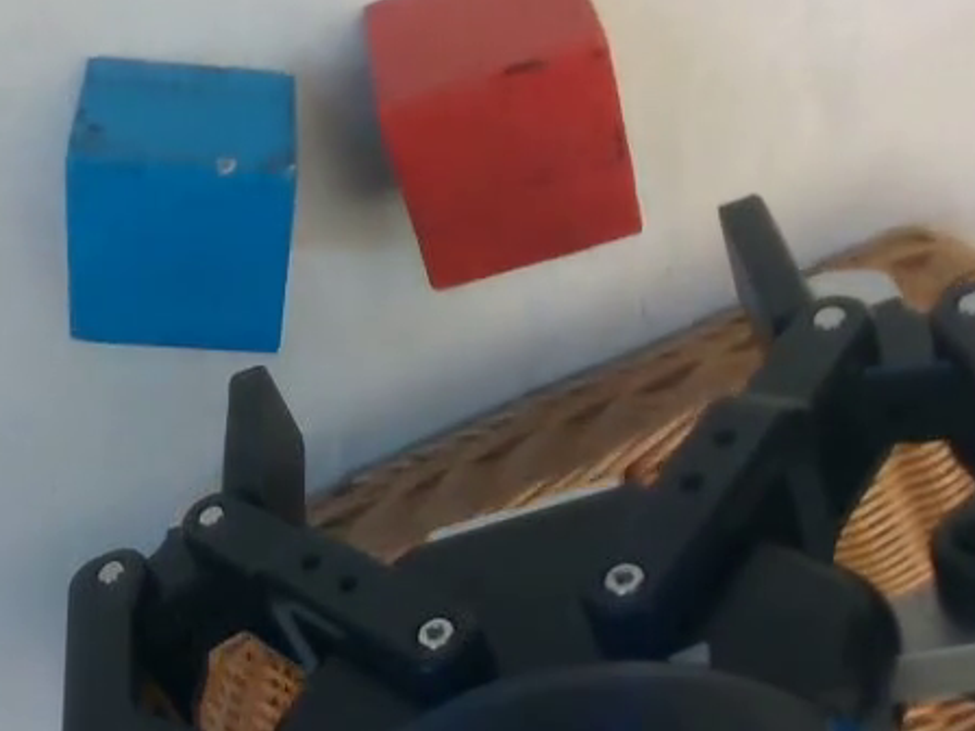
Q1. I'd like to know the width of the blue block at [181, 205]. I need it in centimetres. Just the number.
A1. 4.9

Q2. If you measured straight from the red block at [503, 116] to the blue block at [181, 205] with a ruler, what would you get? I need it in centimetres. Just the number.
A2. 7.1

